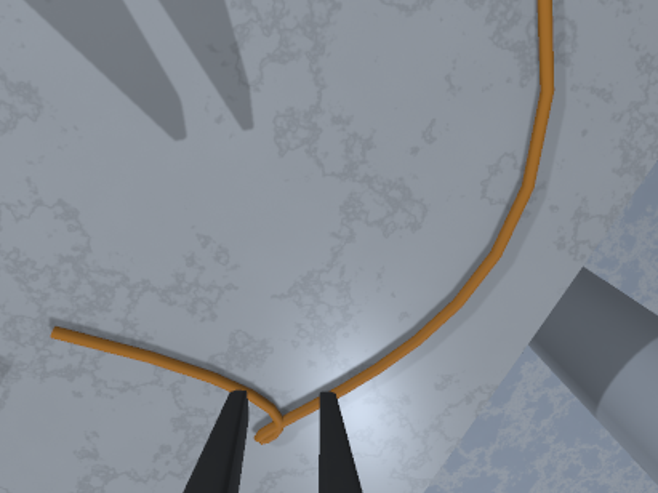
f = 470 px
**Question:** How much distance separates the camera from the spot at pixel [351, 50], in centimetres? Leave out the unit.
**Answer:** 17.6

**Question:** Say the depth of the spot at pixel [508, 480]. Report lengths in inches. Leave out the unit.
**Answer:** 47.0

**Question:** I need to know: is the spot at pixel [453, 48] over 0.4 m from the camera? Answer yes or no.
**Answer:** no

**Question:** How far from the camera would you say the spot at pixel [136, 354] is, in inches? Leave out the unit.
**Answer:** 8.2

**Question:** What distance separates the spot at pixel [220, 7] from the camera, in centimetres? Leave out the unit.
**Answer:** 16.4

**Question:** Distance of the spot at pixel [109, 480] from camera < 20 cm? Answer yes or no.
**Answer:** no

